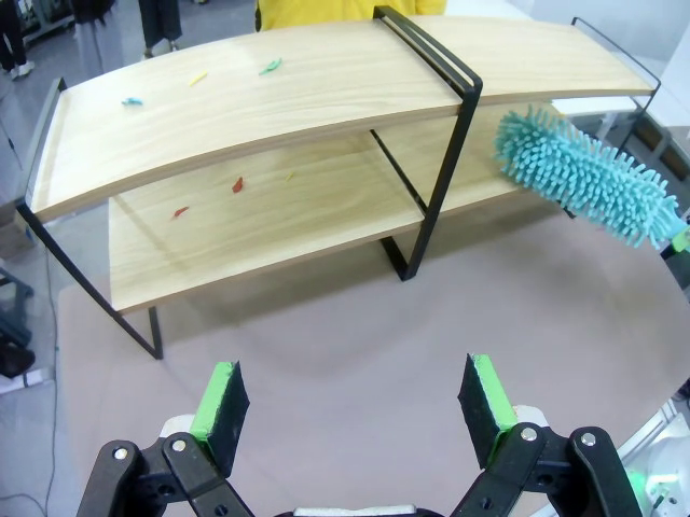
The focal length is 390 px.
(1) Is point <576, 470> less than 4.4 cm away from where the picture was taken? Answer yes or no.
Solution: no
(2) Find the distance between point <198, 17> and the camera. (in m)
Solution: 2.534
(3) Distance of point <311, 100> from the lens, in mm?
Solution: 318
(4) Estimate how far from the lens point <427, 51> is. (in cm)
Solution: 35.8
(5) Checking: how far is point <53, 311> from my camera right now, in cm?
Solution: 144.2
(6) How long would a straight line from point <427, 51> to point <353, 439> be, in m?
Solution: 0.482
